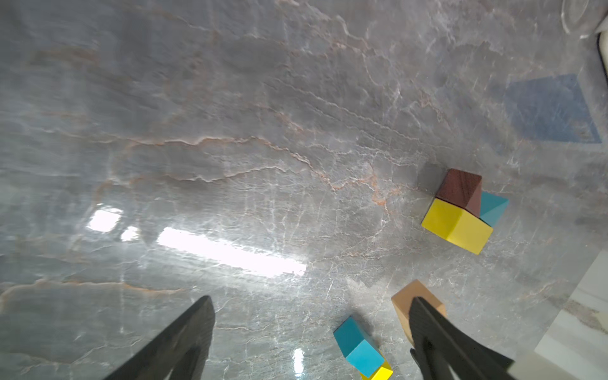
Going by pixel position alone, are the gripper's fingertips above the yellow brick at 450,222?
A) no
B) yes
A
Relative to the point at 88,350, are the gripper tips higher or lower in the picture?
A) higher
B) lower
A
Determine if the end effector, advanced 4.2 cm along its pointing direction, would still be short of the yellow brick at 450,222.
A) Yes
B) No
A
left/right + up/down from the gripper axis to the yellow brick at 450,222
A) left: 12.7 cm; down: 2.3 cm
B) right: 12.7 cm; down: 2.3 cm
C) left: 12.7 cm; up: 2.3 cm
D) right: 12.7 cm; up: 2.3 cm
B
